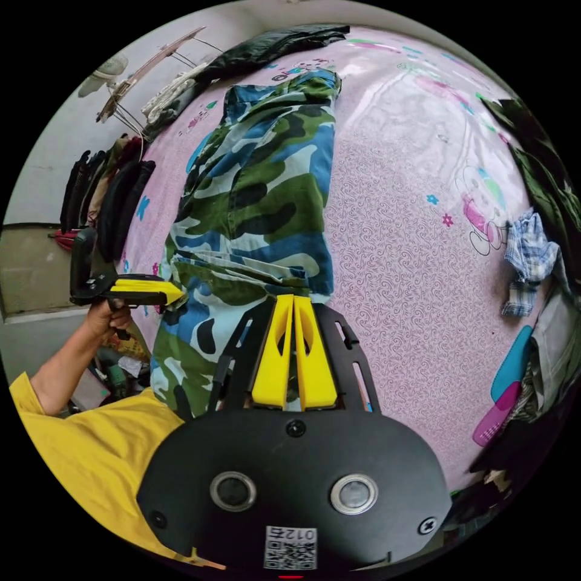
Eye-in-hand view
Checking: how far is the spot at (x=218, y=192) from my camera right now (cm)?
19.8
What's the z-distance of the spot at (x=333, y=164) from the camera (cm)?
17.2
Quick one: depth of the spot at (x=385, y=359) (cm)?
15.9
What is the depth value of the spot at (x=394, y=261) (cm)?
15.4
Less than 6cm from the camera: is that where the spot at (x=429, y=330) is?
no
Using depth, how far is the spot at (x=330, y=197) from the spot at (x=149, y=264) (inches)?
16.2
